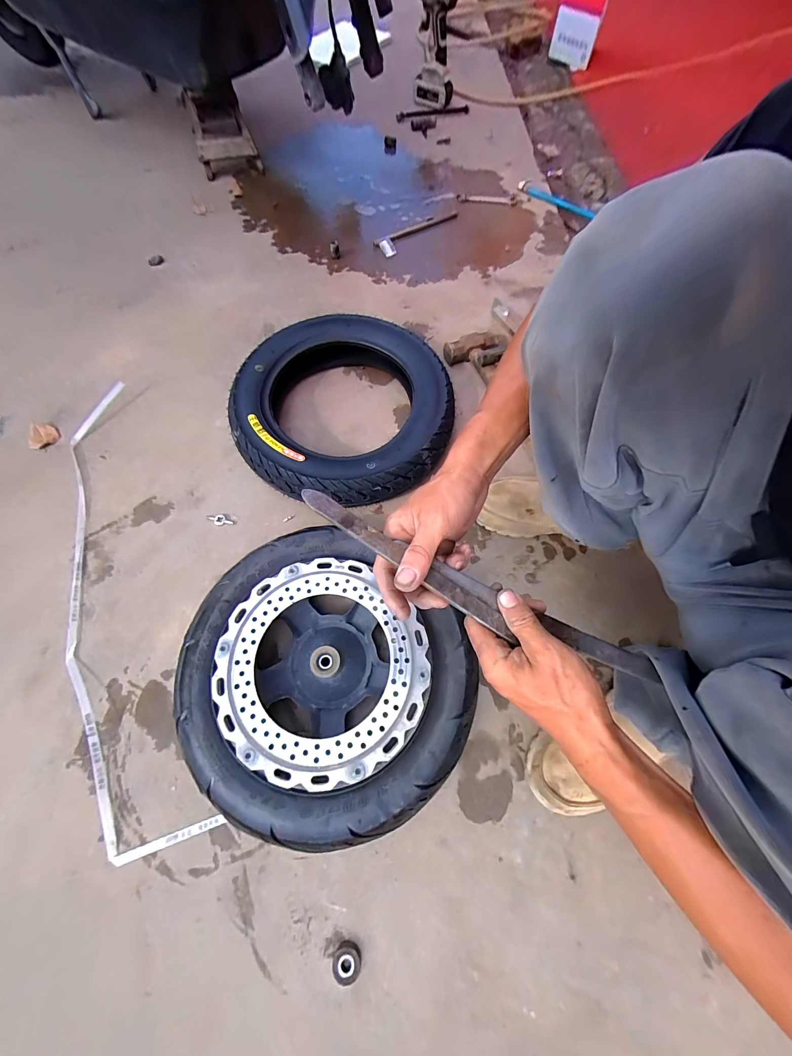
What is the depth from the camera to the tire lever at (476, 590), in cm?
32.3
